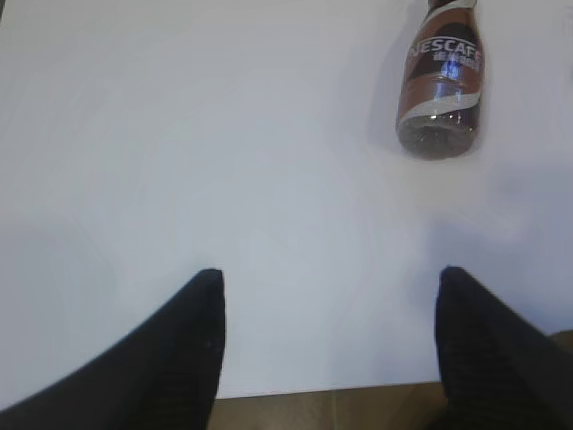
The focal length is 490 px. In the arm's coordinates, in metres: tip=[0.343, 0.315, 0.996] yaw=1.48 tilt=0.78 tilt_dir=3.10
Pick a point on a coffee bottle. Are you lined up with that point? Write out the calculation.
Coffee bottle: at (442, 64)
Going straight down, the gripper lands at: (343, 356)
Offset right in the image ~ 0.071 m
Offset up in the image ~ 0.186 m
Image right, in the arm's axes = (cos(yaw), sin(yaw)) = (cos(1.48), sin(1.48)) = (0.091, 0.996)
Image up, in the arm's axes = (-sin(yaw), cos(yaw)) = (-0.996, 0.091)
Move = offset right * image right + offset up * image up = 0.071 * (0.091, 0.996) + 0.186 * (-0.996, 0.091) = (-0.179, 0.088) m
Target = tip + move = (0.343, 0.315) + (-0.179, 0.088) = (0.164, 0.403) m
Distance to move = sqrt((-0.179)**2 + 0.088**2) = 0.199 m
Lined up (within 0.02 m)? 0.199 >= 0.02, so no
